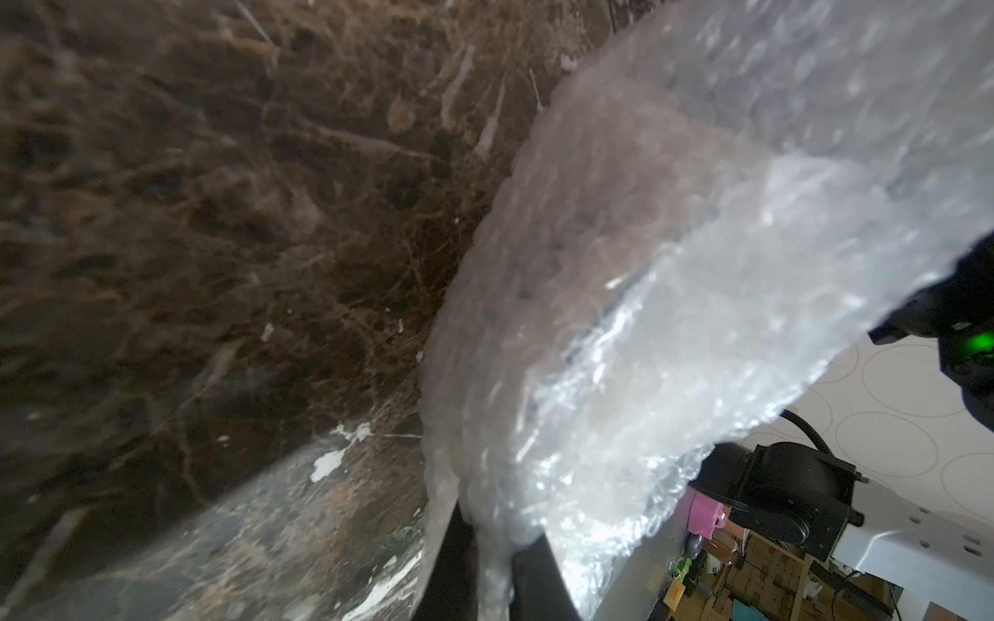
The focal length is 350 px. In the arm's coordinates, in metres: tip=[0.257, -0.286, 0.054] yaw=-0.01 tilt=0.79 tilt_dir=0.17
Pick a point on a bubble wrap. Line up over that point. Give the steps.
Bubble wrap: at (833, 91)
Going straight down, the gripper lands at: (408, 431)
Gap right in the picture ≈ 0.034 m
Gap up in the picture ≈ 0.091 m
Picture right, in the arm's axes = (cos(yaw), sin(yaw)) = (cos(-0.01), sin(-0.01)) = (1.000, -0.010)
Picture up, in the arm's axes = (-sin(yaw), cos(yaw)) = (0.010, 1.000)
Move = gap right × picture right + gap up × picture up = 0.034 × (1.000, -0.010) + 0.091 × (0.010, 1.000) = (0.035, 0.091) m
Goal = tip + move = (0.257, -0.286) + (0.035, 0.091) = (0.292, -0.195) m
Length of the move = √(0.035² + 0.091²) = 0.097 m
Lined up before moving (within 0.02 m)? 0.097 ≥ 0.02, so no
